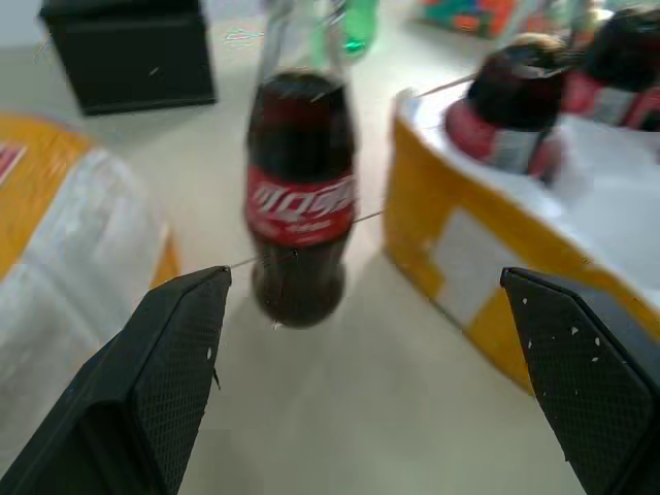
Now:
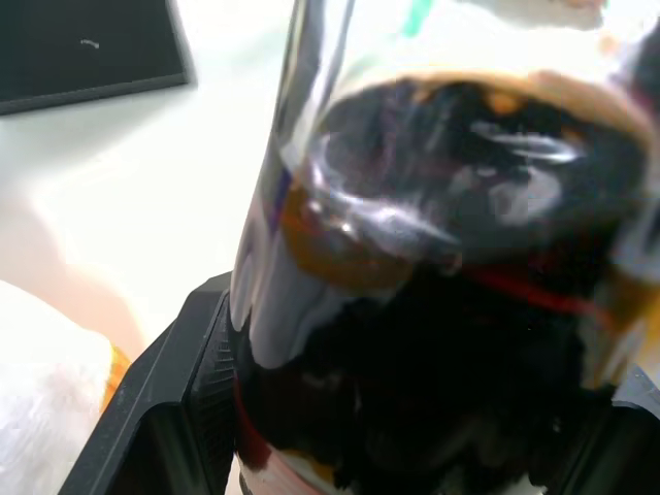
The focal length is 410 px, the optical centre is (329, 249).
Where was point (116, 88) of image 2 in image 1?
[160, 104]
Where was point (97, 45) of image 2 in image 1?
[152, 74]
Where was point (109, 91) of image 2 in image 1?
[156, 106]
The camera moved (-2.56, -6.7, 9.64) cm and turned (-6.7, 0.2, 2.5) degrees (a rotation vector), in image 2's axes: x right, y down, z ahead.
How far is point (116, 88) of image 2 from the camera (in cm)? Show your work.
Same point in image 1: (160, 104)
Lens distortion: small
Corrected for the turn = (160, 104) rotated by (6.7, -0.2, -2.5) degrees = (142, 55)
Shift in y = 55 − 88 = -33 px
Pixels from centre = 55 − 249 = -194 px
Depth = (focal length × move down − pixels from centre × move ahead) / shift = (410 × (-6.7) − (-194) × 9.64) / (-33) = (-2747 − (-1870.16)) / (-33) = -876.84 / (-33) = 26.6 cm
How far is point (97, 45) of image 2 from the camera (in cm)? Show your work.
Same point in image 1: (152, 74)
Lens distortion: small
Corrected for the turn = (152, 74) rotated by (6.7, -0.2, -2.5) degrees = (131, 22)
Shift in x = 131 − 97 = 34 px
Pixels from centre = 131 − 329 = -198 px
Depth = (focal length × move right − pixels from centre × move ahead) / shift = (410 × (-2.56) − (-198) × 9.64) / 34 = (-1049.6 − (-1908.72)) / 34 = 859.12 / 34 = 25.3 cm
